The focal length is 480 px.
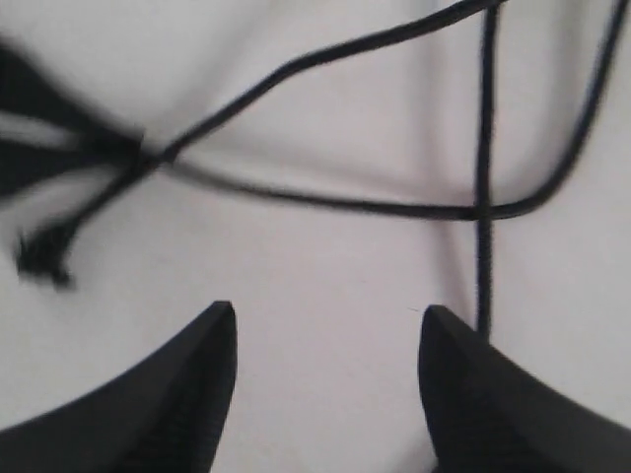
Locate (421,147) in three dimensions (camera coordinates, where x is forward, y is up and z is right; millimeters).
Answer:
(223, 32, 49)

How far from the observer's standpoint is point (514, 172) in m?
0.22

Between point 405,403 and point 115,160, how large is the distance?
0.583ft

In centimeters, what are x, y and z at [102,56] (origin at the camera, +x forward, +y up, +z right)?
(23.8, 7.8, -10.3)

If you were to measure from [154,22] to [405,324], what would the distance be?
187 mm

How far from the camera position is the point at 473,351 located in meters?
0.09

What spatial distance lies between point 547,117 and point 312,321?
14.1 cm

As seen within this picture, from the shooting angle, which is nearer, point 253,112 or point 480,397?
point 480,397

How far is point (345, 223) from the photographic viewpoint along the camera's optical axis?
0.23 m

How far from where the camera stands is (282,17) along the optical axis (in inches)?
9.08

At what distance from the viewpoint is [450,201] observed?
222mm

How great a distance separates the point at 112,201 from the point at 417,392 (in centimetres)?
16.9

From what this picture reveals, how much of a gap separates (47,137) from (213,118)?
3.25 inches

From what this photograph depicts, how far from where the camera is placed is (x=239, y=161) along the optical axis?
0.757 feet

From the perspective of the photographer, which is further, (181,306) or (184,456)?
(181,306)

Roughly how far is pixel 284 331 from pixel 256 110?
10.5 centimetres

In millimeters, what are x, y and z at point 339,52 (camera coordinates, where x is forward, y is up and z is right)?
(227, 77, 12)

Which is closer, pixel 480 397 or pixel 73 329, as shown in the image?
pixel 480 397

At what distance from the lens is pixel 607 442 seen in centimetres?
6.3

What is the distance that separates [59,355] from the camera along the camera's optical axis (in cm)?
23.6

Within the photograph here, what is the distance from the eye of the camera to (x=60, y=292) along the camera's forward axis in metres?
0.24
